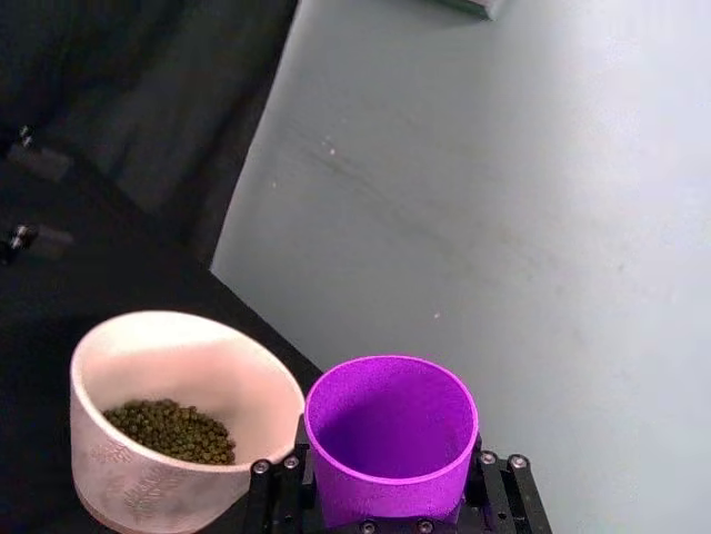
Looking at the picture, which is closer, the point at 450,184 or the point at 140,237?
the point at 140,237

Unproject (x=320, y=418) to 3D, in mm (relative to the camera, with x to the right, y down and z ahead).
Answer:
(-12, 52, 150)

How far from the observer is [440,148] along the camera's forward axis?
2.352 ft

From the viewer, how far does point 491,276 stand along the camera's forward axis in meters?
0.681

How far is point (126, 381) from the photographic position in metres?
0.280

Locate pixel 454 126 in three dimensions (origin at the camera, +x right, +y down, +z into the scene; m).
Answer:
(0.162, -0.228, 0.705)

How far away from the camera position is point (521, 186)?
658mm

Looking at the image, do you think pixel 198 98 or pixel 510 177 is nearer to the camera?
pixel 510 177

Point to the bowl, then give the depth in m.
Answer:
(179, 417), 0.297 m

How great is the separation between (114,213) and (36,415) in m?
0.370

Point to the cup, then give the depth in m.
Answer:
[389, 431], 0.160 m

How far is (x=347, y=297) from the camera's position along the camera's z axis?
2.642 feet

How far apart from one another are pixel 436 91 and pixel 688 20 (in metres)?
0.337

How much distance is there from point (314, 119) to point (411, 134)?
7.97 inches

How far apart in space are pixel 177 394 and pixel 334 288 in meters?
0.523

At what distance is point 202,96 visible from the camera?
0.798m

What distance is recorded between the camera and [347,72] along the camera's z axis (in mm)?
797

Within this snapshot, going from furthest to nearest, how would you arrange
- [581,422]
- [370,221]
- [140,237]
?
[370,221]
[581,422]
[140,237]

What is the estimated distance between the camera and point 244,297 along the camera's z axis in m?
0.924
